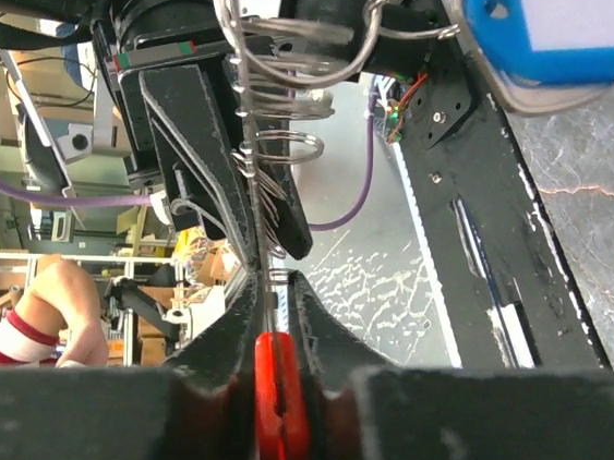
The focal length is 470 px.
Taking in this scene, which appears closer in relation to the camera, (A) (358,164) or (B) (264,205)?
(B) (264,205)

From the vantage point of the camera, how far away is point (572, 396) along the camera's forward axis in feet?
0.11

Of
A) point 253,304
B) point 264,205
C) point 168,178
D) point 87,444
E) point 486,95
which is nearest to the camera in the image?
point 87,444

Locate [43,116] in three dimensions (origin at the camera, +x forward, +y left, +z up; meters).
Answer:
(0.513, 0.297, 0.128)

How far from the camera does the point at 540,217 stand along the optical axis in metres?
0.33

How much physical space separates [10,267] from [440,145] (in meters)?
3.63

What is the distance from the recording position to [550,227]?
12.84 inches

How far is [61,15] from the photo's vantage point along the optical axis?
21.0cm

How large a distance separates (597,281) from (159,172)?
26.5 cm

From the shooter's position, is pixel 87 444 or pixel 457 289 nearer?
pixel 87 444

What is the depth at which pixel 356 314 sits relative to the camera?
0.55m

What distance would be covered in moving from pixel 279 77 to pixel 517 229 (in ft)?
0.83

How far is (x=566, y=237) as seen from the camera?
31.5 centimetres

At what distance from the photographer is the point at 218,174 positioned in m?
0.16

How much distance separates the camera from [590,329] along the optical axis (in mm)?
296

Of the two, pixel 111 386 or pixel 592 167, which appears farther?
pixel 592 167

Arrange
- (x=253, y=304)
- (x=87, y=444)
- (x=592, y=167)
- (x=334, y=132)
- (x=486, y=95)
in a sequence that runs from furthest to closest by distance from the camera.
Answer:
(x=334, y=132) → (x=486, y=95) → (x=592, y=167) → (x=253, y=304) → (x=87, y=444)

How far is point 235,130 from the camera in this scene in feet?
0.57

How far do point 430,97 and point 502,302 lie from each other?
0.20 m

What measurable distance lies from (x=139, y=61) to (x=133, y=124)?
0.03 meters

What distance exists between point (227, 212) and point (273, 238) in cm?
1.8

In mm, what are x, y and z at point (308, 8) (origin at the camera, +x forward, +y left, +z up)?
(373, 0, 176)

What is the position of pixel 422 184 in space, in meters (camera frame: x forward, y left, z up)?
(0.448, -0.108, 0.042)
